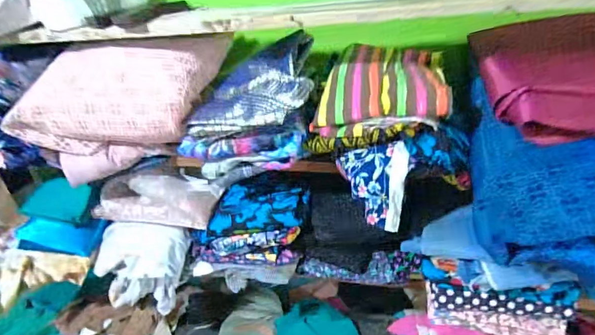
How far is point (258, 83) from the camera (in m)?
0.574
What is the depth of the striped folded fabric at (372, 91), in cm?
61.3
